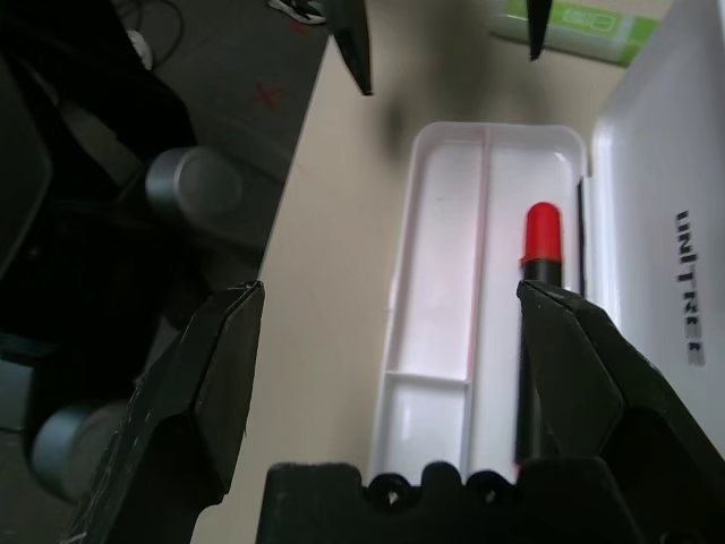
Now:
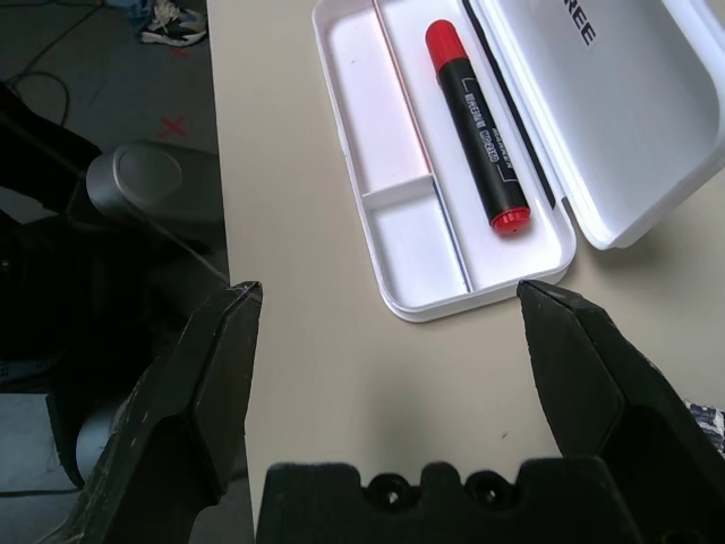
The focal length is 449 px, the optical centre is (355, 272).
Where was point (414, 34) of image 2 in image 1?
[514, 198]
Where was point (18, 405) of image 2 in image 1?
hidden
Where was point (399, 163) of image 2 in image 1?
[442, 345]
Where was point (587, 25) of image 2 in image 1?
[705, 351]
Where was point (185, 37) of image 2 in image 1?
[308, 16]
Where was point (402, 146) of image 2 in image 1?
[453, 326]
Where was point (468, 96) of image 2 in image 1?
hidden
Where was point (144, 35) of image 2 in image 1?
[272, 0]
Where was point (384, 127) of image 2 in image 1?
[442, 294]
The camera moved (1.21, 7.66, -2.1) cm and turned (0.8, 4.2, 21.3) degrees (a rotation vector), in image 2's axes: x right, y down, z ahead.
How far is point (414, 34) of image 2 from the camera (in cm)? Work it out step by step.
In image 1: (514, 198)
Lens distortion: small
Without the rotation = (514, 198) rotated by (-0.8, -4.2, -21.3) degrees = (443, 160)
Parallax in y = 160 - 34 = 126 px
Pixels from centre = 160 - 272 = -112 px
Depth = (focal length * move down - pixels from centre * move ahead) / parallax = (449 * 7.66 - (-112) * (-2.1)) / 126 = (3439.34 - 235.2) / 126 = 3204.14 / 126 = 25.4 cm
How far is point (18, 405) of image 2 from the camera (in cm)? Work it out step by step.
In image 1: hidden, so can't triangulate
Estimated depth ~ 112.9 cm
